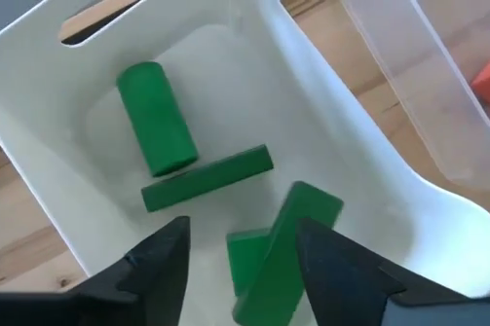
the green bar seen at column 285, row 257 L-R distance from jaws = Right by 2.0 centimetres
the green bar seen at column 285, row 257 forward distance from tips along the gripper's pointing direction = 2.8 centimetres
